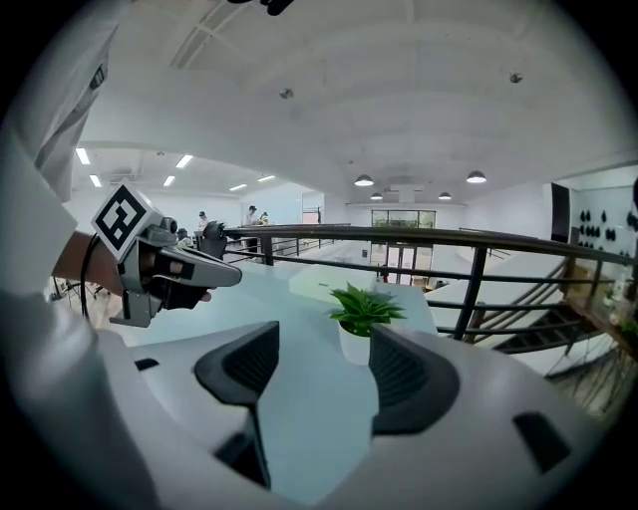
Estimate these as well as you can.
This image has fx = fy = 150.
[INFO] farther from lens, the plant @ (361, 324) or the surface at (336, 179): The surface at (336, 179)
[INFO] measured depth of the surface at (357, 140): 3.71 m
[INFO] the surface at (390, 277) distance from viewpoint: 8.15 m
[INFO] measured depth of the surface at (240, 320): 0.41 m
[INFO] the plant @ (361, 324)–the surface at (313, 342) distance: 0.16 m
